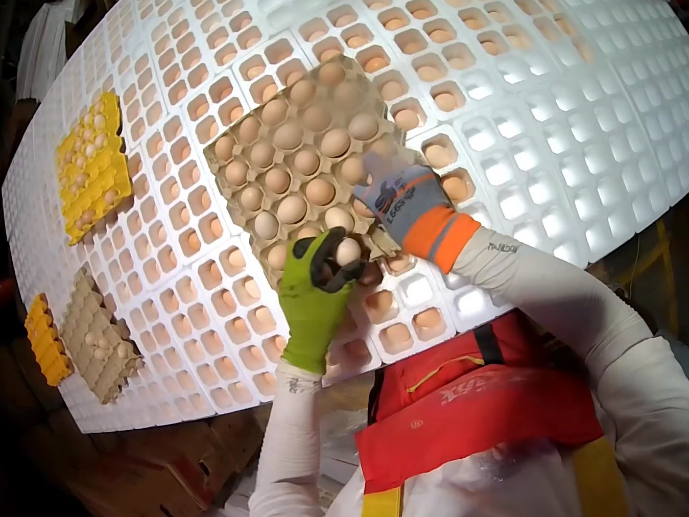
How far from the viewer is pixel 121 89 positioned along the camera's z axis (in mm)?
538

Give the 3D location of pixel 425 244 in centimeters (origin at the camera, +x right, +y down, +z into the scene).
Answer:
(8.4, -1.5, 31.6)

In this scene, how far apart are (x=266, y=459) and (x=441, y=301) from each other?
328mm

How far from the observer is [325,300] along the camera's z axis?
0.344m

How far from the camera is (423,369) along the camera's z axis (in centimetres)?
44.3

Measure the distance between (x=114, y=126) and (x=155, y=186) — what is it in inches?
8.37

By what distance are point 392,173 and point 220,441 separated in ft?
4.924

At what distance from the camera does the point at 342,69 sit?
40.1 cm

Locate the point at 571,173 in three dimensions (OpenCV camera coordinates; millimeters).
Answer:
(402, -149, 431)

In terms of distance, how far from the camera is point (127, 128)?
53.8cm

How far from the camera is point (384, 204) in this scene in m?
0.328

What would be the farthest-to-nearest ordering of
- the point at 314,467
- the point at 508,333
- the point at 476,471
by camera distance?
the point at 508,333 → the point at 314,467 → the point at 476,471

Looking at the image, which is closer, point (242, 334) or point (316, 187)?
point (316, 187)

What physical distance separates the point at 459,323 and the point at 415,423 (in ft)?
0.725

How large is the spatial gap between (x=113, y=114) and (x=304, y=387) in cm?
70.8

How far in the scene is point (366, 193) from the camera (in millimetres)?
347

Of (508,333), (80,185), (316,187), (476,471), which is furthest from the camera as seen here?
(80,185)

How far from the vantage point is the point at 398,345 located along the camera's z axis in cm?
51.8

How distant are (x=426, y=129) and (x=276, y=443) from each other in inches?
18.70

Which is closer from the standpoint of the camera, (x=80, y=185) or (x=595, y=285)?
(x=595, y=285)

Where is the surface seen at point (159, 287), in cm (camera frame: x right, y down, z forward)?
(-37.5, 5.9, 55.4)

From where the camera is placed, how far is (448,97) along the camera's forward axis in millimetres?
446

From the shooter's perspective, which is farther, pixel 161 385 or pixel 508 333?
pixel 161 385
